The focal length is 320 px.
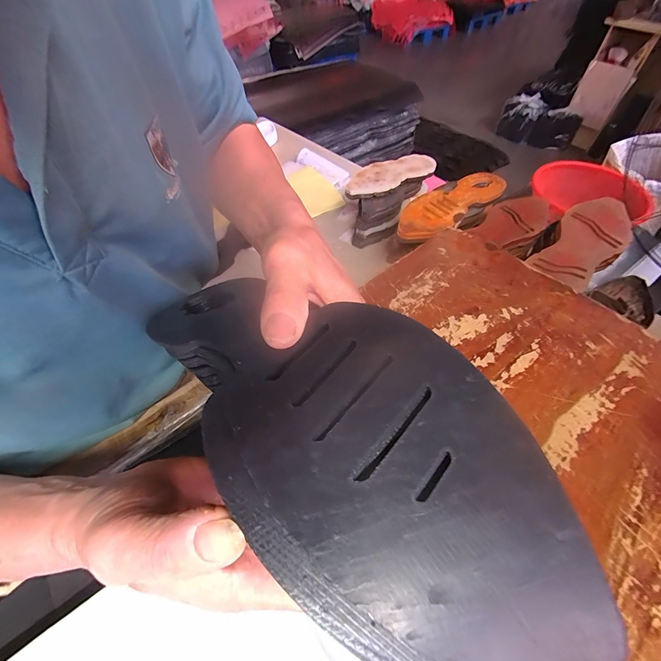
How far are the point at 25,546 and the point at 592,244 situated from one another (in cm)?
75.9

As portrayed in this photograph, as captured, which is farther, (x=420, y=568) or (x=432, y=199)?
(x=432, y=199)

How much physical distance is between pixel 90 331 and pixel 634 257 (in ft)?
5.208

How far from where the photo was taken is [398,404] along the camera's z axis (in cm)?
12.9

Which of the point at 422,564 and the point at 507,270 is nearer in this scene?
the point at 422,564

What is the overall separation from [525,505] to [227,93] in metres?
0.359

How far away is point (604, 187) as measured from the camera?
1.215 metres

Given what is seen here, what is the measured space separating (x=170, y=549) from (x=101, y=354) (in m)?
0.183

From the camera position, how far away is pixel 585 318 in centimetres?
38.6

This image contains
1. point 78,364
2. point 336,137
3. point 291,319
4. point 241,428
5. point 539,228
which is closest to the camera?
point 241,428

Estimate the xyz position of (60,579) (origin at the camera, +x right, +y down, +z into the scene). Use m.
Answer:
(-0.209, 0.193, 0.250)

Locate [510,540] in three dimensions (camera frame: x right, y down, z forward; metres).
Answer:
(0.060, 0.069, 0.107)

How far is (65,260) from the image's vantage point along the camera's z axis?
178mm

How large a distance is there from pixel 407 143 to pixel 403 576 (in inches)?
80.63

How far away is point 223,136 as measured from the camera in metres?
0.310

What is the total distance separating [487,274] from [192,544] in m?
0.438

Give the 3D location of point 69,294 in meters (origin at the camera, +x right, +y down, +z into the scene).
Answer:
(-0.152, -0.021, 0.187)

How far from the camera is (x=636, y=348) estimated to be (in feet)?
1.173

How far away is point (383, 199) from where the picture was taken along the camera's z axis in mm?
732

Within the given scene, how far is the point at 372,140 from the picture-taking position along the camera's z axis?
1565mm

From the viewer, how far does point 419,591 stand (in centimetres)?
9.9

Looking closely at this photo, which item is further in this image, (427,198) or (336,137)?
(336,137)

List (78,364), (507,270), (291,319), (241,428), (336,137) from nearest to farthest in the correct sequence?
(241,428)
(291,319)
(78,364)
(507,270)
(336,137)
